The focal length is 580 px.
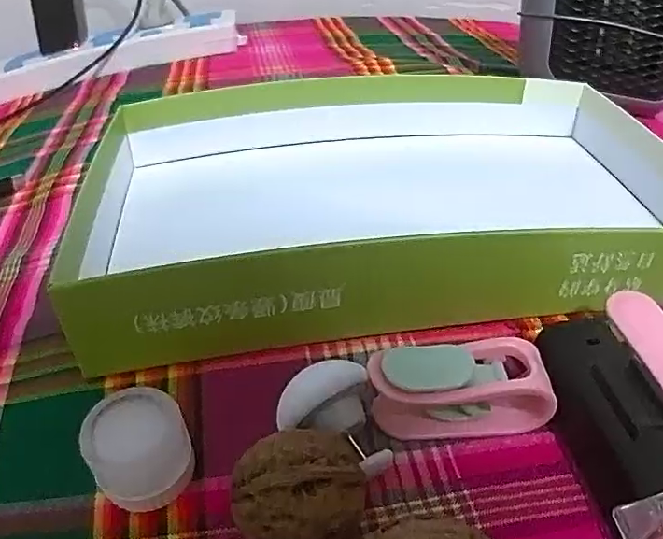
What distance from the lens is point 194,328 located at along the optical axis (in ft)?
0.522

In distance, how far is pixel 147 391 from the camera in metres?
0.138

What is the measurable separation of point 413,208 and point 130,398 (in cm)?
14.1

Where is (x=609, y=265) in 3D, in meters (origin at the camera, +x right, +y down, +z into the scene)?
(0.088, -0.005, 0.171)

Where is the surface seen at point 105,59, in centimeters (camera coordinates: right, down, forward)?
(-18.5, -18.2, 43.1)

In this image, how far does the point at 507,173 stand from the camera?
26.2 cm

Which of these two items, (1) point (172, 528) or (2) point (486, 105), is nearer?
(1) point (172, 528)

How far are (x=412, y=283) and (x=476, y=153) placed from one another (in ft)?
0.454

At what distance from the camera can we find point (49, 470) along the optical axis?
0.139 meters

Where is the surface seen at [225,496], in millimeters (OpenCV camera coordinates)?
(-27, 54, 132)

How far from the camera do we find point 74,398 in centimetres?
15.9

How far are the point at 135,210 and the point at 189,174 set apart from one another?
3.5 centimetres

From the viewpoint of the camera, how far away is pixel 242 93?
10.42 inches

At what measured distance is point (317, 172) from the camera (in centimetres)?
26.1

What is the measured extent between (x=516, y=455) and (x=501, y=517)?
0.020 metres

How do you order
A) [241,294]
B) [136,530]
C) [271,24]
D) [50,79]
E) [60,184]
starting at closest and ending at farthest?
[136,530], [241,294], [60,184], [50,79], [271,24]

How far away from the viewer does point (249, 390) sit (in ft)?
0.522

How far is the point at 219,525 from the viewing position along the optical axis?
12.5 cm

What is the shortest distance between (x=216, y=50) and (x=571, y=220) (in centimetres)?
33.2

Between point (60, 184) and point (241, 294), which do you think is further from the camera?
point (60, 184)

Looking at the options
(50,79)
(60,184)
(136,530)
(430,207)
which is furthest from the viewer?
(50,79)

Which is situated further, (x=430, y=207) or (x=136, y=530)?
(x=430, y=207)
